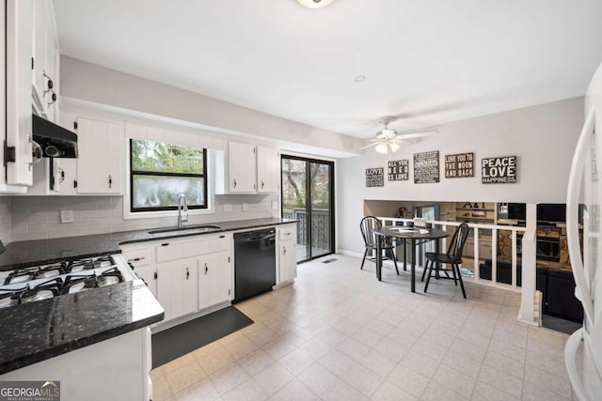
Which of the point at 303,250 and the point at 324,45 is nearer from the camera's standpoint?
the point at 324,45

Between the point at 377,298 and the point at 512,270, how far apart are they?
1.93 metres

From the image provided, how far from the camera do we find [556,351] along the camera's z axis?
2.07 meters

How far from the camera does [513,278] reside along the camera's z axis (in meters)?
3.35

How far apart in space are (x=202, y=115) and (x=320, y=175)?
2.89 m

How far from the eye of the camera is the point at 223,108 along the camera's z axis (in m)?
3.05

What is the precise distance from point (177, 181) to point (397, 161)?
3.68 meters

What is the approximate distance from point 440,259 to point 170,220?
349cm

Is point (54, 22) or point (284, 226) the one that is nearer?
point (54, 22)

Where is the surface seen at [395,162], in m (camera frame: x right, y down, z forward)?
(1.76, -0.70, 4.59)

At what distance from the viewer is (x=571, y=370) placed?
0.94 m

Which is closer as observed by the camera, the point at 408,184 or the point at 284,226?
the point at 284,226

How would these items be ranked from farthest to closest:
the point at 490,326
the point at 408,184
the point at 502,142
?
the point at 408,184 > the point at 502,142 > the point at 490,326

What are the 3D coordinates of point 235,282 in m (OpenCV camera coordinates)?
(-0.80, 1.00, 3.01)

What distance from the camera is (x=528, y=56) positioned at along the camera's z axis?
208cm

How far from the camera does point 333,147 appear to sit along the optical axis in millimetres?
4508

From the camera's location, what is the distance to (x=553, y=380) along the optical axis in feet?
5.77

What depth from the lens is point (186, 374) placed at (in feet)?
6.14

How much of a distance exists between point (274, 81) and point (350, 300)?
8.86ft

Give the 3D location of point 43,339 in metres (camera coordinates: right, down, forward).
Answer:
(-0.76, 0.41, 0.73)

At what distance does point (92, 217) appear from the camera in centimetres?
246

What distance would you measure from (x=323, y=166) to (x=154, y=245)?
12.2 feet

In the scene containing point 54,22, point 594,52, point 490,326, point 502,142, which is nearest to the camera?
point 54,22
